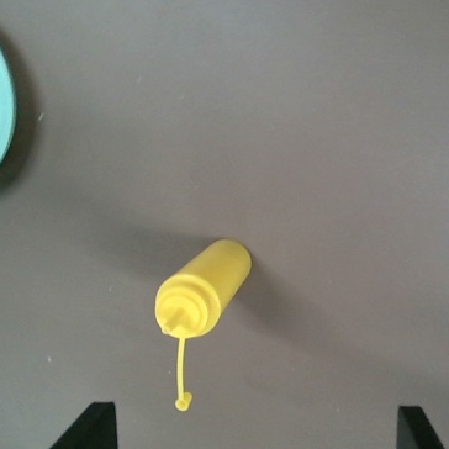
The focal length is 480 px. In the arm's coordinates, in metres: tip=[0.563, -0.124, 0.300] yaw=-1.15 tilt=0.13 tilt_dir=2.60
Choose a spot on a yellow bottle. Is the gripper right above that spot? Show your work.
Yellow bottle: at (193, 299)
Where the gripper would land: (311, 244)
Offset right in the picture ≈ -0.073 m
Offset up in the picture ≈ -0.010 m
Picture right, in the arm's axes = (cos(yaw), sin(yaw)) = (cos(-1.15), sin(-1.15)) = (0.408, -0.913)
Picture up, in the arm's axes = (-sin(yaw), cos(yaw)) = (0.913, 0.408)
Move = offset right * picture right + offset up * picture up = -0.073 * (0.408, -0.913) + (-0.010) * (0.913, 0.408) = (-0.039, 0.063) m
Target = tip + move = (0.563, -0.124) + (-0.039, 0.063) = (0.524, -0.061) m
Distance to move = sqrt((-0.039)^2 + 0.063^2) = 0.074 m
Lined up (within 0.02 m)? 0.074 >= 0.02, so no
